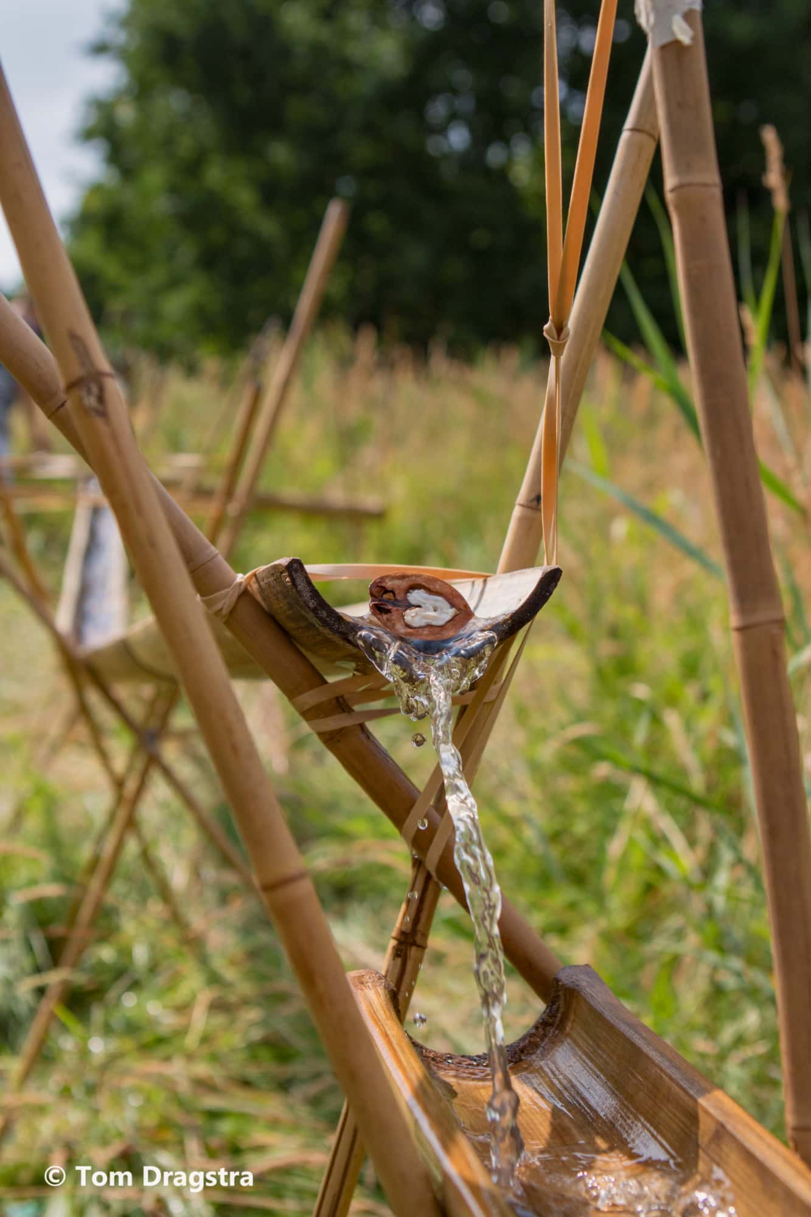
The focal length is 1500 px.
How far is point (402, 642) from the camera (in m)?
0.992
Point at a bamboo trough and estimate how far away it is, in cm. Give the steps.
Pixel: (320, 619)
Edge pixels: (83, 656), (558, 579)
Size in the image = sqrt((558 - 83)**2 + (656 - 579)**2) = 481 px
True size ~ 32.0 cm
Distance from the camera = focal length * true size / size in the image = 1500 * 32.0 / 481 = 99.8 cm
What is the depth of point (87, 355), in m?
0.791
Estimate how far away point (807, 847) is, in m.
0.966
